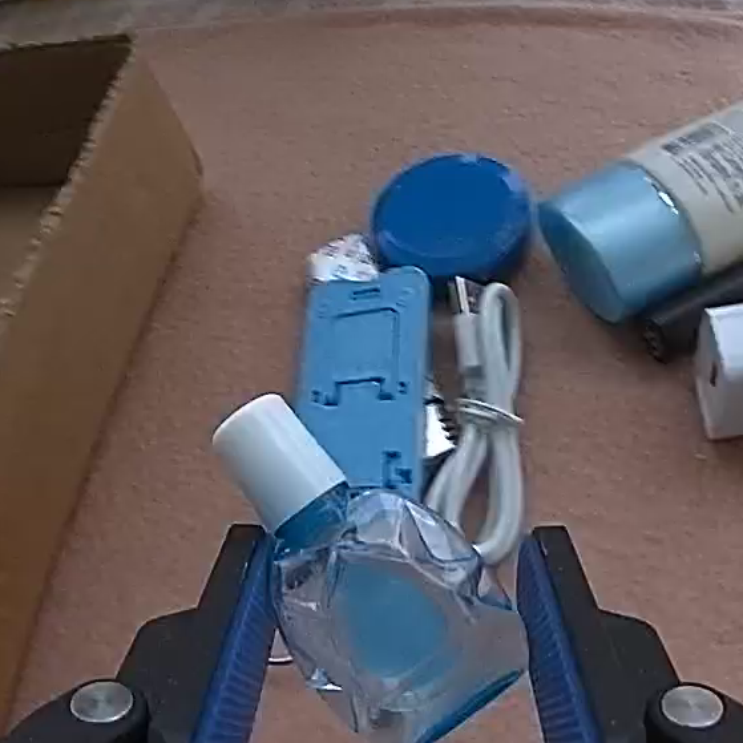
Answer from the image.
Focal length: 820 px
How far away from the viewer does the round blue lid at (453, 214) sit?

~24.5 centimeters

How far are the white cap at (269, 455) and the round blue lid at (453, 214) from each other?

~14.2 centimeters

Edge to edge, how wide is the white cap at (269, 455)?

~1.3 centimeters

